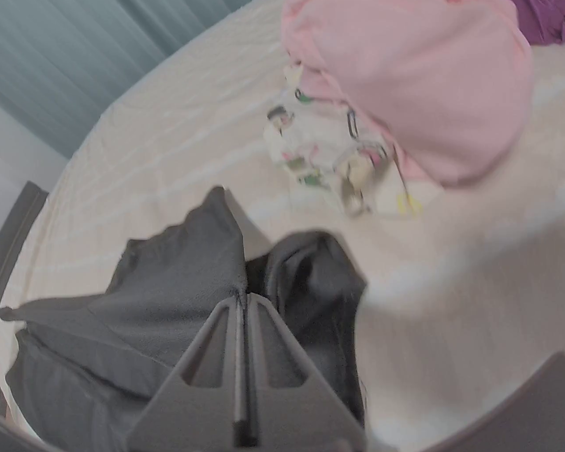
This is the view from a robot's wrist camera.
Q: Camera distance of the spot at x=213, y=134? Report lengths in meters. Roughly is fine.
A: 0.26 meters
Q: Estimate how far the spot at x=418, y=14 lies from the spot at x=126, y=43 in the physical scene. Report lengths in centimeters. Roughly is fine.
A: 173 centimeters
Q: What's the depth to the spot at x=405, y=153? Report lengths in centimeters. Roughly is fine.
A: 13 centimeters
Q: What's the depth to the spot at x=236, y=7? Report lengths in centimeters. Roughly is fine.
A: 89 centimeters
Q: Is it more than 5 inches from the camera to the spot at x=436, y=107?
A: No
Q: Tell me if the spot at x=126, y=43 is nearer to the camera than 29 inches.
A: No
